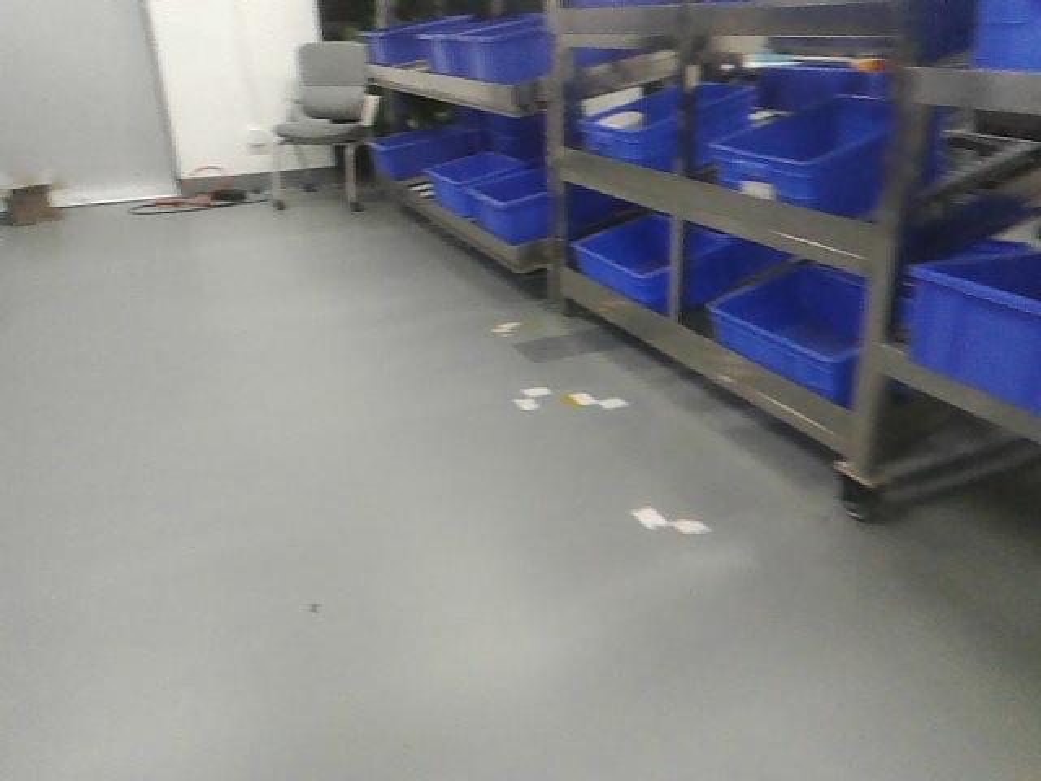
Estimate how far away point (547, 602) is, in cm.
145.2
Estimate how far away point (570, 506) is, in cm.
175.7
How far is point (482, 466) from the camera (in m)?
1.92
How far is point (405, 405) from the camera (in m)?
2.21
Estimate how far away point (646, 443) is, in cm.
199.6
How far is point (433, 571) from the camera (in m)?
1.55
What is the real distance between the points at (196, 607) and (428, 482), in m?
0.58
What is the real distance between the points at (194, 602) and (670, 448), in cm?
111.0
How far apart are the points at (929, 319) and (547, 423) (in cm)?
103.2
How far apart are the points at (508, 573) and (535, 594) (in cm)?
8.6
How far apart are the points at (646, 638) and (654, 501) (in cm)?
43.3
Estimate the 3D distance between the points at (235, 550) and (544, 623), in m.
0.66
